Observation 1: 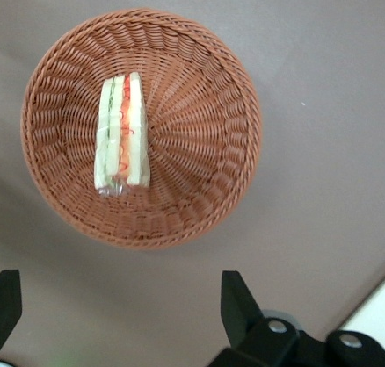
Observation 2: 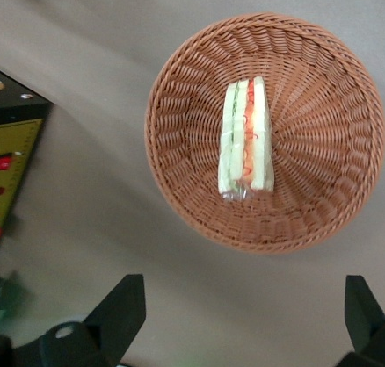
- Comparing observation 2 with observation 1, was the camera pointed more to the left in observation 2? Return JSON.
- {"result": "yes"}
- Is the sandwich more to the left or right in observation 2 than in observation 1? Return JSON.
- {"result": "right"}
